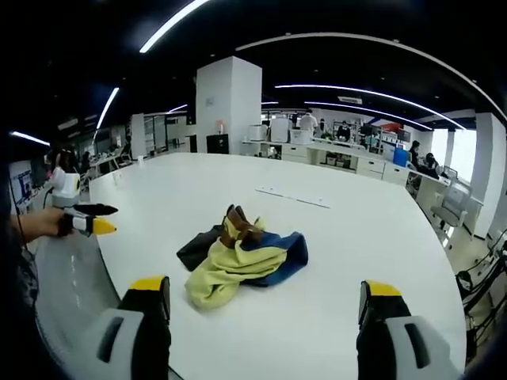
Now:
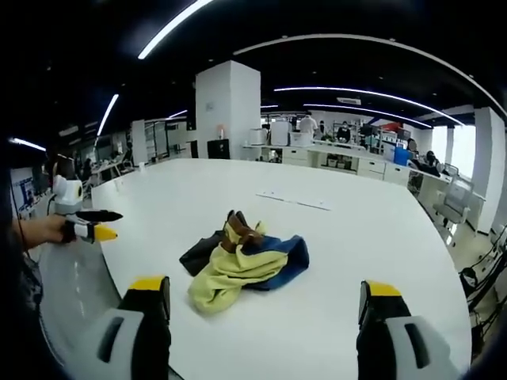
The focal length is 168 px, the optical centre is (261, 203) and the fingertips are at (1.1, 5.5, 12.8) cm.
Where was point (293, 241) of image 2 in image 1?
[292, 237]
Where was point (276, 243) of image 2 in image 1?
[275, 239]
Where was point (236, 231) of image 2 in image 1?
[235, 226]
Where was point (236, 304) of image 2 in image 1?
[234, 300]
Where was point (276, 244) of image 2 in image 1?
[275, 240]
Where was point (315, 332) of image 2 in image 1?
[314, 328]
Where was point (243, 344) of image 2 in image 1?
[242, 341]
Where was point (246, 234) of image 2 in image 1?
[245, 229]
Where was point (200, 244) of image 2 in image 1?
[198, 238]
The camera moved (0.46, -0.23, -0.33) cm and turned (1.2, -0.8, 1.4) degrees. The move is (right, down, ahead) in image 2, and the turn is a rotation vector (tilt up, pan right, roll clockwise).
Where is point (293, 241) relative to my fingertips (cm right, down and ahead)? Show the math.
Match in image 1: (292, 237)
Lens distortion: small
Without the rotation = (292, 237) rotated by (-1.2, 0.8, -1.4) degrees = (295, 240)
Parallax in x = 295 - 293 = 2 px, too small to triangulate
Depth ≈ 30.0 cm
Right of the camera ≈ 5.9 cm
Down from the camera ≈ 7.0 cm
From the fingertips = (right, down, depth) - fingertips = (5.9, 7.0, 30.0) - (1.1, 5.5, 12.8) = (4.8, 1.5, 17.2) cm
Would closing now pinch that exact spot? no
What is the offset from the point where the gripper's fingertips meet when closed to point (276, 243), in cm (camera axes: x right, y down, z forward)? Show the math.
Match in image 1: (275, 239)
Lens distortion: small
Without the rotation = (275, 239) rotated by (-1.2, 0.8, -1.4) degrees = (278, 242)
Parallax in x = 278 - 276 = 2 px, too small to triangulate
Depth ≈ 30.1 cm
Right of the camera = (x - centre x) * depth / focal length = (276 - 261) * 30.1 / 168 = 2.7 cm
Down from the camera = (y - centre y) * depth / focal length = (243 - 203) * 30.1 / 168 = 7.2 cm
From the fingertips = (right, down, depth) - fingertips = (2.7, 7.2, 30.1) - (1.1, 5.5, 12.8) = (1.6, 1.7, 17.3) cm
Would closing now pinch that exact spot? no
